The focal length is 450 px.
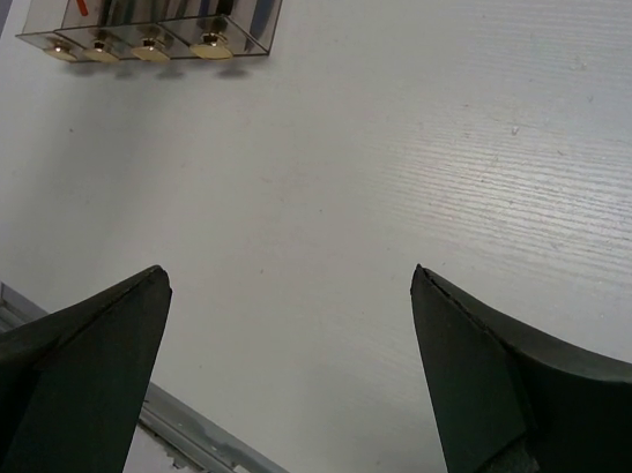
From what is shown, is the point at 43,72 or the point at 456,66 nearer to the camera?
the point at 456,66

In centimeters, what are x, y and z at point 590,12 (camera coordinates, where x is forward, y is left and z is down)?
(29.2, -17.9, -14.6)

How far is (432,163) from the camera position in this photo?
32.6cm

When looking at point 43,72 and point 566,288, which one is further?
point 43,72

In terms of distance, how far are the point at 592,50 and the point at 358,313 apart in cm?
23.4

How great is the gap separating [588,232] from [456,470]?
22.0 centimetres

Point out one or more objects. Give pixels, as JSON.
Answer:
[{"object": "bins", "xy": [160, 14]}]

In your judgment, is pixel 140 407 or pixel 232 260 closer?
pixel 140 407

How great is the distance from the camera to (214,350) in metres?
0.391

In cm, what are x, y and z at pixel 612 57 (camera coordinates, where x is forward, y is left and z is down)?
(28.2, -18.6, -11.3)

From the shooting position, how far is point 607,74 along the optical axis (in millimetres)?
282

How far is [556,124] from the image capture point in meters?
0.291

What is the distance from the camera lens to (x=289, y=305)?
363 mm

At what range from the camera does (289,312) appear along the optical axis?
0.362 m

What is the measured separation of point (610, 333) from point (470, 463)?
0.213 m

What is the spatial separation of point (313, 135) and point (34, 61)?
0.475 meters

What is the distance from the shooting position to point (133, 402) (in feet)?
0.392

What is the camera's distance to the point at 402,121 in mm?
341
